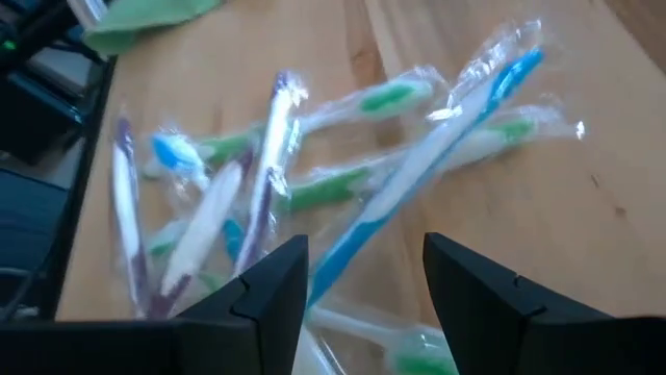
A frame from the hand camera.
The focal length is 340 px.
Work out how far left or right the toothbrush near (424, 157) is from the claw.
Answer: Looks like 0.7 in to the right.
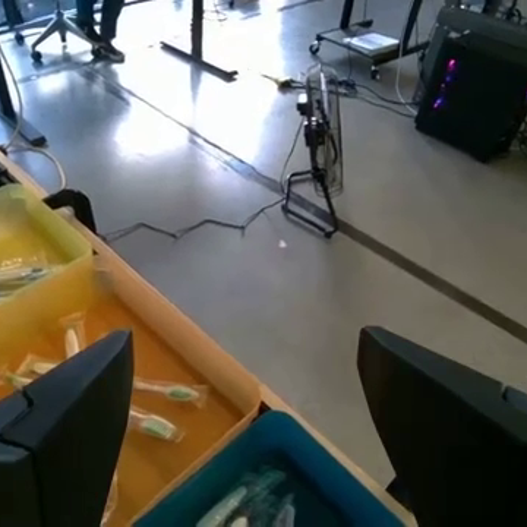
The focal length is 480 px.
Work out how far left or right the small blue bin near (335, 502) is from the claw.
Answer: Looks like 3.7 in to the right.
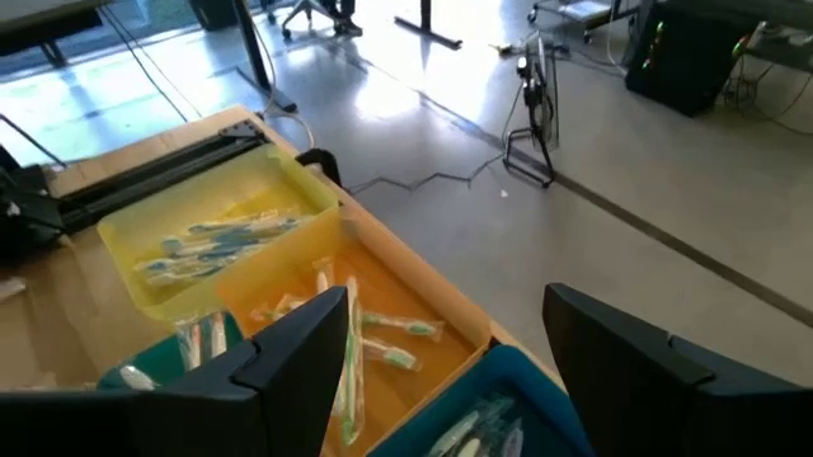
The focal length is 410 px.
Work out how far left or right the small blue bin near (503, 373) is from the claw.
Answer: Looks like 2.9 in to the right.
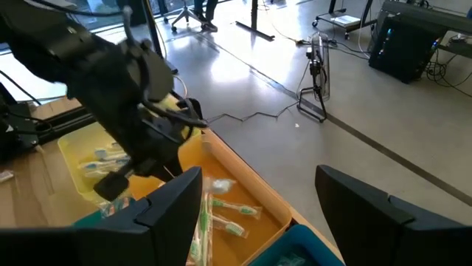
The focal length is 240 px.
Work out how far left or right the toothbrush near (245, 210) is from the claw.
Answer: Looks like 0.1 in to the left.
